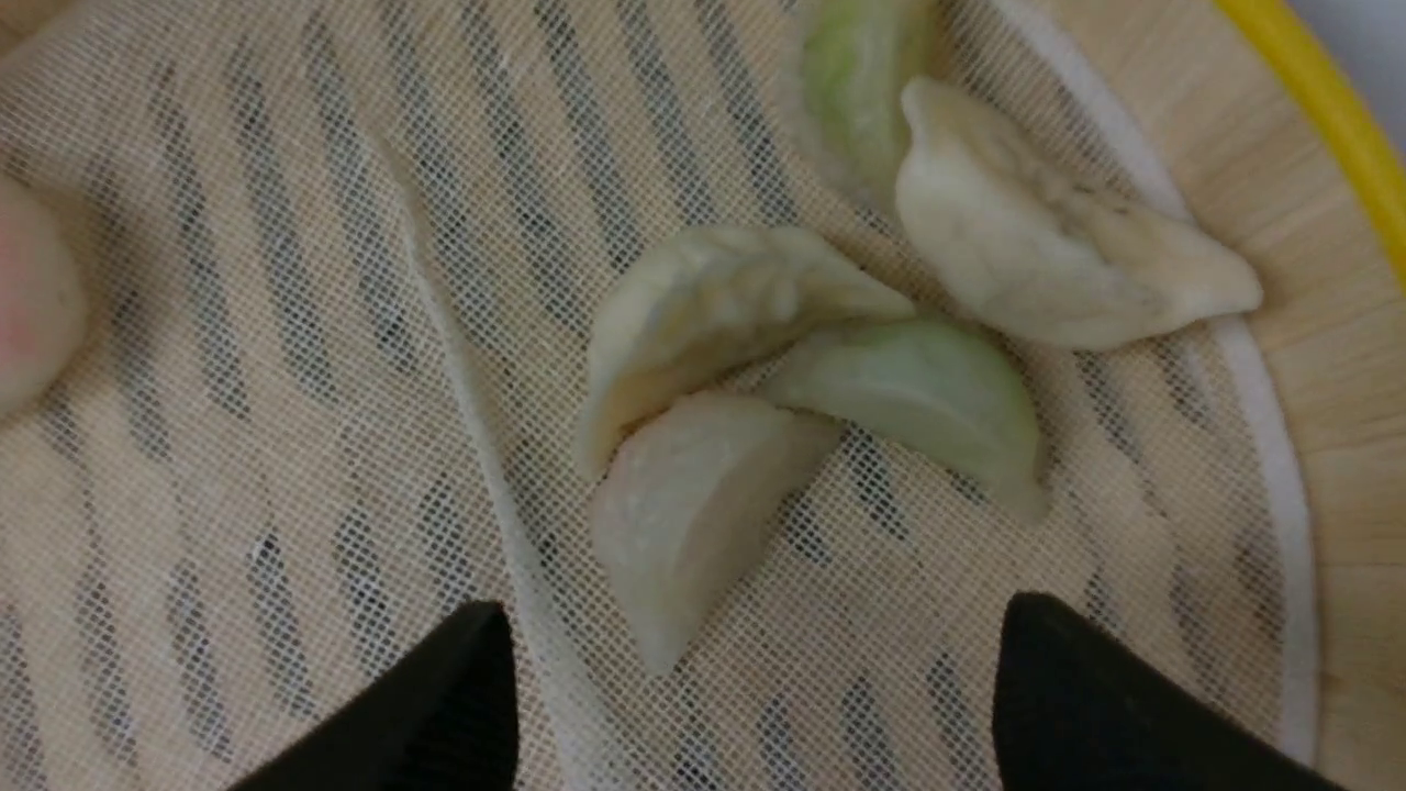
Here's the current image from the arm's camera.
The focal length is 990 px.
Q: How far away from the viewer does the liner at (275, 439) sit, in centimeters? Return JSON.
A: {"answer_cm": 15.8}
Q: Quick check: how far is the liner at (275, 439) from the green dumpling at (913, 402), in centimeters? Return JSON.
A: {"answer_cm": 10.0}
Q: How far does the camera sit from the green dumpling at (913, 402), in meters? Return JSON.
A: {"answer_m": 0.155}
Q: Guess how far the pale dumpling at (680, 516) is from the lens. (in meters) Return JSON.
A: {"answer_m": 0.147}
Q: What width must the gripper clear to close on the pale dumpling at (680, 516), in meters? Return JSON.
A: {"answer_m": 0.029}
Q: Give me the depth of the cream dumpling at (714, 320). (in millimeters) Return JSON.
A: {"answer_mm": 151}
